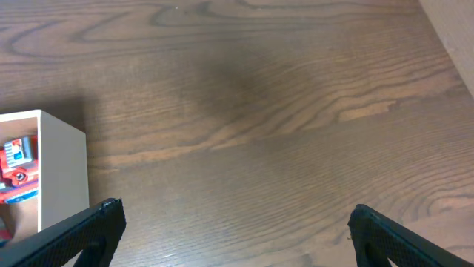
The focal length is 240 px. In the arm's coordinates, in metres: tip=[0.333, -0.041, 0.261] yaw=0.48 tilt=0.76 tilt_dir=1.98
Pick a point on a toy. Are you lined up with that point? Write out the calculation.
Toy: pixel (18, 154)
Going straight down, the gripper lands at: (222, 216)
Gap right in the picture ≈ -0.235 m
Gap up in the picture ≈ 0.064 m
Picture right, in the arm's axes = (cos(yaw), sin(yaw)) = (cos(0.48), sin(0.48)) = (0.887, 0.462)
Picture up, in the arm's axes = (-sin(yaw), cos(yaw)) = (-0.462, 0.887)
Move = gap right · picture right + gap up · picture up = -0.235 · (0.887, 0.462) + 0.064 · (-0.462, 0.887) = (-0.238, -0.052) m
Target = tip + move = (0.333, -0.041) + (-0.238, -0.052) = (0.095, -0.093) m
Length of the move = √((-0.238)² + (-0.052)²) = 0.244 m
Lined up (within 0.02 m)? 0.244 ≥ 0.02, so no
